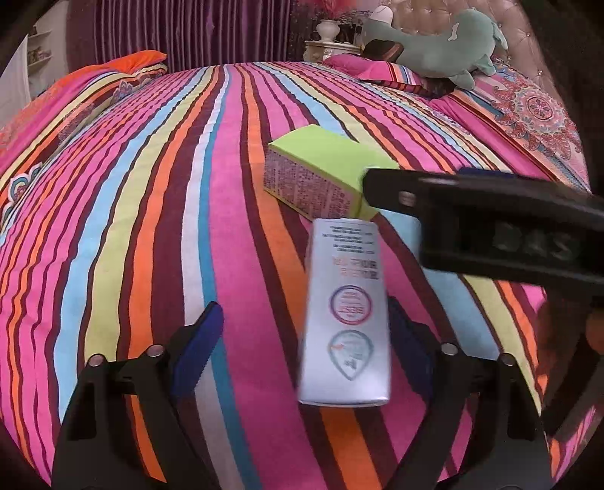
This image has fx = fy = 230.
> How far is the point at <230, 70> from me, looking through this camera?
That's 67.8 centimeters.
> How far is the point at <188, 331> from me, looking through this camera?
That's 8.3 centimeters.
> How far is the point at <269, 125> from me, looking through this camera?
That's 28.1 centimeters.
> How far is the point at <352, 352> from me, looking through this camera?
That's 6.9 centimeters.
> How far is the point at <291, 278> from me, looking through this camera?
That's 13.8 centimeters.
> How far is the point at <413, 166> from me, looking through this camera?
That's 25.0 centimeters.
> camera to the point at <390, 54> distance pls
Depth: 68.5 centimeters.
> Measure the straight-line distance from the point at <291, 278> to the point at <390, 54>.
About 106.6 centimeters apart.
